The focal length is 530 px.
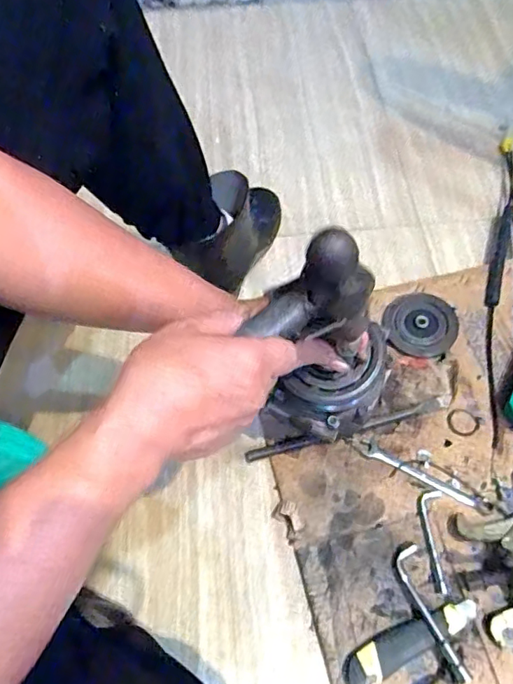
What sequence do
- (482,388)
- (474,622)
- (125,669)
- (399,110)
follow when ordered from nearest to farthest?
(125,669)
(474,622)
(482,388)
(399,110)

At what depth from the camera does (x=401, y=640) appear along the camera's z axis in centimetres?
53.9

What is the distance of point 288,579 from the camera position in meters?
0.60

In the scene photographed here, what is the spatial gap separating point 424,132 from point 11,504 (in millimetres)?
1026

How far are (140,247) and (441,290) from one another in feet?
1.80

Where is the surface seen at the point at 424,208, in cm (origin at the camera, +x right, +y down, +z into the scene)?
(29.5, -23.1, 94.1)

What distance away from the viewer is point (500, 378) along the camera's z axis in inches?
29.04

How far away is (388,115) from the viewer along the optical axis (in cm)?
106.7

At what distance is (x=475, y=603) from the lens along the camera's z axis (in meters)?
0.57

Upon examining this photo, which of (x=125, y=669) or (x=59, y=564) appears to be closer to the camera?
(x=59, y=564)

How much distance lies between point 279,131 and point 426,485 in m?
0.72

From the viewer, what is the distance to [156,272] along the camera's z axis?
0.41 metres

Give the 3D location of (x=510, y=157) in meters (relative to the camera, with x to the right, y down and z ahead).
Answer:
(0.471, -0.340, 1.000)

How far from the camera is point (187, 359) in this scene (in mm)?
300

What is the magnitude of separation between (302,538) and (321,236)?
0.41 meters

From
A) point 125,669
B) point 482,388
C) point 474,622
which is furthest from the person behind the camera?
point 482,388

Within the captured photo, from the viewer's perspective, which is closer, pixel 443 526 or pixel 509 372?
pixel 443 526

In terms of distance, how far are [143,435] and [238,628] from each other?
1.338ft

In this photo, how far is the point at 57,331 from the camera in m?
0.78

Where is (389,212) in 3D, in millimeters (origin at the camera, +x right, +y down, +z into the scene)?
(235, -225, 949)

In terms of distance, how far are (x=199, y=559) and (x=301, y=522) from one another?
5.08 inches

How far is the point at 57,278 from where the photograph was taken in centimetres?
36.8
